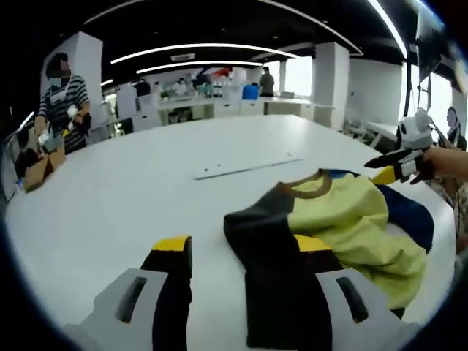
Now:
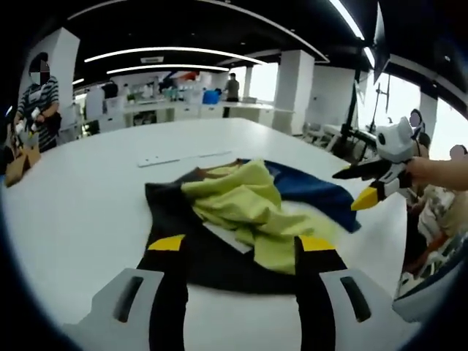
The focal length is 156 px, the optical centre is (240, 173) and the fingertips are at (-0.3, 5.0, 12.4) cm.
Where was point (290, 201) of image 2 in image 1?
[388, 224]
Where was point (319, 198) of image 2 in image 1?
[408, 220]
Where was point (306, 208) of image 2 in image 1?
[397, 230]
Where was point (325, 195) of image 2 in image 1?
[413, 216]
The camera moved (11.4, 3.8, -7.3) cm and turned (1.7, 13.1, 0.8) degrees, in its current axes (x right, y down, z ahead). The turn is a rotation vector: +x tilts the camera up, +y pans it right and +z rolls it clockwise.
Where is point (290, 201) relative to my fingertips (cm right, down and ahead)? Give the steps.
Same point in image 1: (388, 224)
Lens distortion: too large to triangulate
Depth ~ 30.3 cm
Right of the camera ~ 10.2 cm
Down from the camera ~ 5.7 cm
Offset = (right, down, depth) - fingertips = (10.2, 5.7, 30.3) - (-0.3, 5.0, 12.4) = (10.5, 0.7, 17.9) cm
Between the fingers? no
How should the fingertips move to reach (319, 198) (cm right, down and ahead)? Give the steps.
Same point in image 1: (408, 220)
Lens distortion: too large to triangulate
Depth ~ 28.8 cm
Right of the camera ~ 16.1 cm
Down from the camera ~ 5.2 cm
Offset = (right, down, depth) - fingertips = (16.1, 5.2, 28.8) - (-0.3, 5.0, 12.4) = (16.4, 0.2, 16.4) cm
Between the fingers? no
